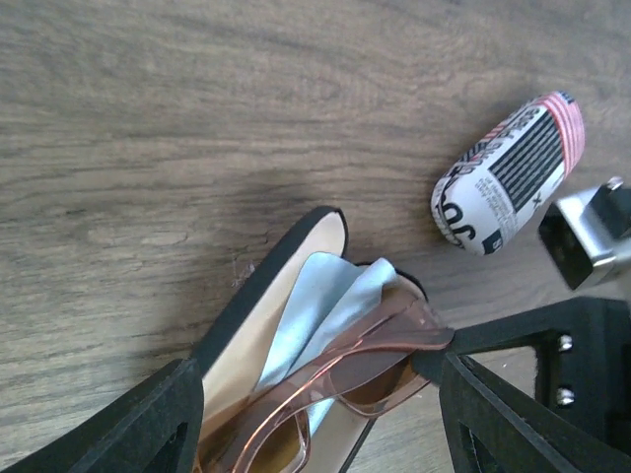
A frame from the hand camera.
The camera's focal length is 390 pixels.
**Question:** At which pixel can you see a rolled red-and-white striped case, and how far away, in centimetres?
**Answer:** 508,171, 25 cm

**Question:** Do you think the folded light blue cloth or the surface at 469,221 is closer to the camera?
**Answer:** folded light blue cloth

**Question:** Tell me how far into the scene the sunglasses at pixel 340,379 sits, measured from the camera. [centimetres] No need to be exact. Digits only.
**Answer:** 17

